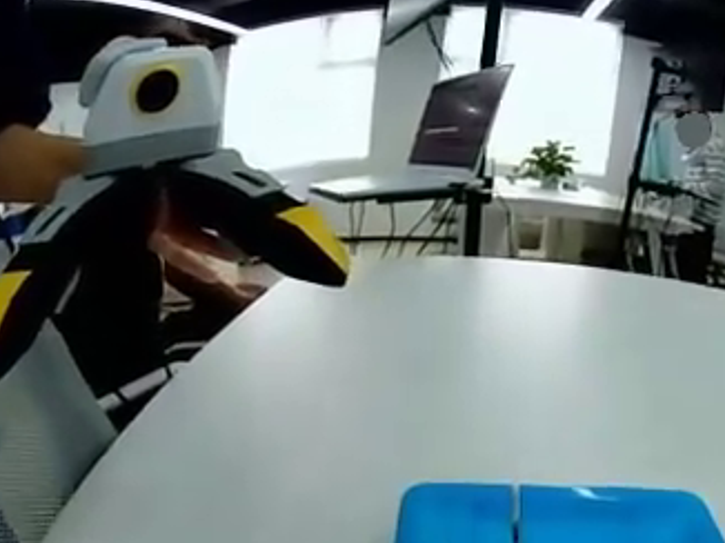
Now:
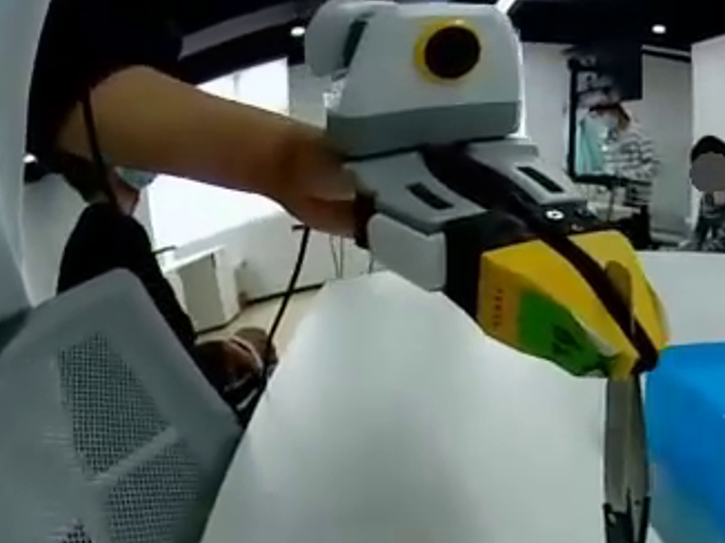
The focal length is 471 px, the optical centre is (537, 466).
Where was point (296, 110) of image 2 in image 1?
[383, 66]
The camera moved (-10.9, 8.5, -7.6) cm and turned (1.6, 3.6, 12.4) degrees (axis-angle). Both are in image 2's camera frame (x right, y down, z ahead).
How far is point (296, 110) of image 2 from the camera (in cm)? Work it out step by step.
Match in image 1: (383, 66)
Lens distortion: too large to triangulate
Depth ≈ 293.1 cm
